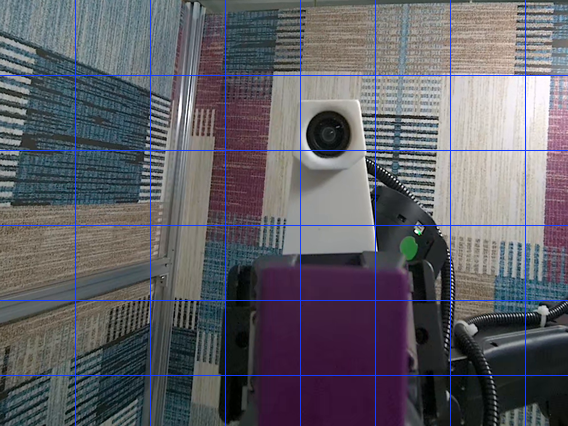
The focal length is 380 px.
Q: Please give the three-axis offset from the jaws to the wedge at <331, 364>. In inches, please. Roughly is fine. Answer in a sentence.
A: To land the fingertips on the wedge at <331, 364>, translate the gripper 0 in to the right, 1 in up and 0 in back.
